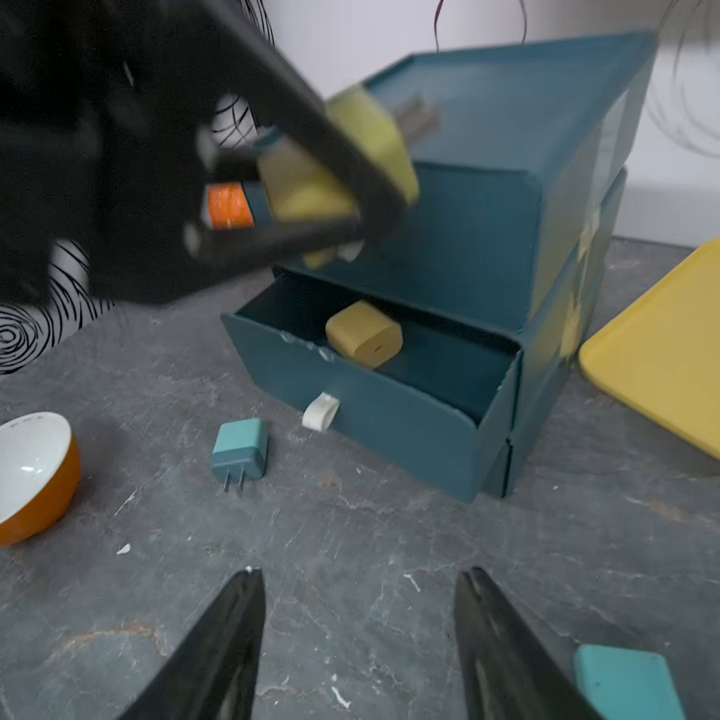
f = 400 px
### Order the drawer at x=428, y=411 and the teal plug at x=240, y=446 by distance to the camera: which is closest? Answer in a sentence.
The drawer is in front.

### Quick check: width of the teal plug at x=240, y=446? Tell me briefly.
0.046 m

